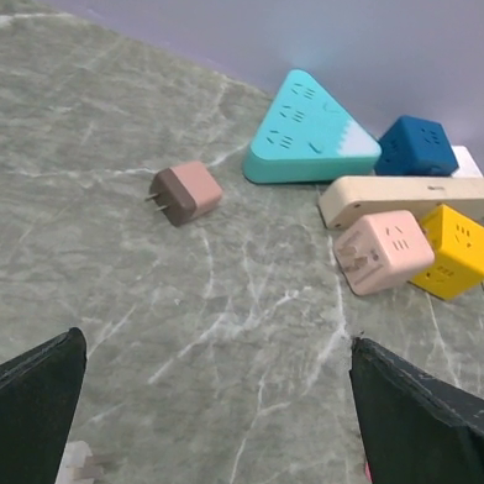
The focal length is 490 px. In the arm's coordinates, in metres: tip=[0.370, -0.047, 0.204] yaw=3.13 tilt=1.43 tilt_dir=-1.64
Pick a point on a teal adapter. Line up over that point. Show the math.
Teal adapter: pixel (309, 140)
Going straight down, the gripper lands at: (104, 459)
Error right in the picture ≈ 0.136 m
Error up in the picture ≈ 0.289 m
Picture right, in the arm's axes = (cos(yaw), sin(yaw)) = (cos(3.13), sin(3.13)) = (-1.000, 0.012)
Picture up, in the arm's axes = (-sin(yaw), cos(yaw)) = (-0.012, -1.000)
Move = error right × picture right + error up × picture up = 0.136 × (-1.000, 0.012) + 0.289 × (-0.012, -1.000) = (-0.139, -0.287) m
Goal = tip + move = (0.370, -0.047) + (-0.139, -0.287) = (0.231, -0.334) m
Distance to move = √((-0.139)² + (-0.287)²) = 0.319 m
Already lined up (within 0.02 m)? 0.319 ≥ 0.02, so no
